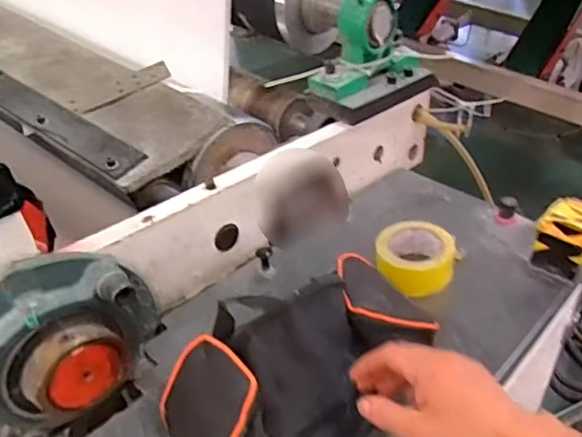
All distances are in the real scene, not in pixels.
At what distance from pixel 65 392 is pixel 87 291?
106mm

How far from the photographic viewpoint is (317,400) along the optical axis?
51.4 cm

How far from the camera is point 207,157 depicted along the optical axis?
88.2cm

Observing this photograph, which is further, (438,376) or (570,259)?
(570,259)

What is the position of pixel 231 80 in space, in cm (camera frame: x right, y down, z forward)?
(-9.9, -24.8, 104.7)

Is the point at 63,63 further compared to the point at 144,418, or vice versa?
the point at 63,63

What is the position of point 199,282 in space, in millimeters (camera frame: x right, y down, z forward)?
(-120, 93, 748)

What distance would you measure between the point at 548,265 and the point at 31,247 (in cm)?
64.0

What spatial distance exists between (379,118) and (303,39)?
7.61 inches

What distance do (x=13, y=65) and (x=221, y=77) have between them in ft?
1.205

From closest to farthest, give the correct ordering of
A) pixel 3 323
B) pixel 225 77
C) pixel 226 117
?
pixel 3 323 → pixel 226 117 → pixel 225 77

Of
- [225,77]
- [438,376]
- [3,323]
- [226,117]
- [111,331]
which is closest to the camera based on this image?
[438,376]

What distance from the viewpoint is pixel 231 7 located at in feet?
3.253

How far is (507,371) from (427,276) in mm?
169

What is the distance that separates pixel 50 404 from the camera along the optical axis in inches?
22.24

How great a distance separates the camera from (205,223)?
71.3cm

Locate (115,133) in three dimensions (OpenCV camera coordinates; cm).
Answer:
(-26.3, -12.5, 91.2)

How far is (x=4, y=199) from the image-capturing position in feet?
1.762

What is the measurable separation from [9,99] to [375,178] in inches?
24.79

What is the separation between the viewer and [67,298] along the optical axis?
584 millimetres

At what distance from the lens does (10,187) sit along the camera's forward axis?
1.770 ft

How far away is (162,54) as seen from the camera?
1.124m

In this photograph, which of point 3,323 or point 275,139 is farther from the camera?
point 275,139
